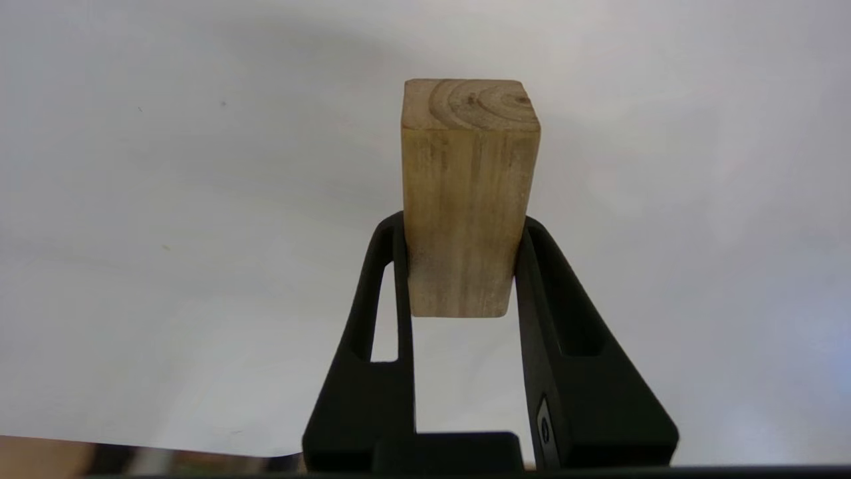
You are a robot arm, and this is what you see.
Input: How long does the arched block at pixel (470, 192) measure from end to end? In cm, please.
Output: Probably 6.3 cm.
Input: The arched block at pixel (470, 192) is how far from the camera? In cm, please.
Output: Roughly 9.7 cm.
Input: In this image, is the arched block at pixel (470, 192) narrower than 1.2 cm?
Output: no
